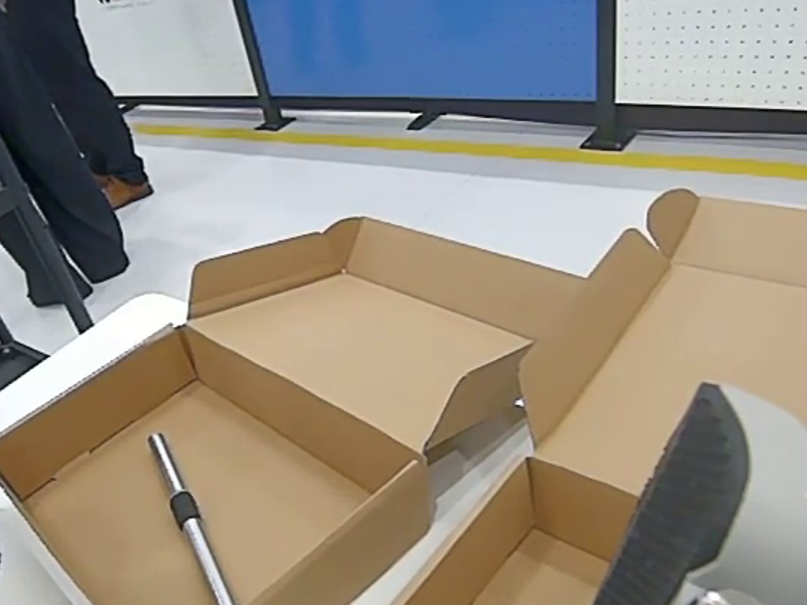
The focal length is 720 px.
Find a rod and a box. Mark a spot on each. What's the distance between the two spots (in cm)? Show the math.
Rod: pixel (186, 507), depth ≈ 54.4 cm
Box: pixel (311, 501), depth ≈ 53.9 cm
Gap across the image ≈ 9.4 cm
Depth gap = 54.4 - 53.9 = 0.5 cm
Straight-line distance = √(gap across the image² + depth gap²) = √(9.4² + 0.5²) = 9.4 cm
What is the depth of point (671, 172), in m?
1.889
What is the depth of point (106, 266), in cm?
205.0
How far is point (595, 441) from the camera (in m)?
0.434
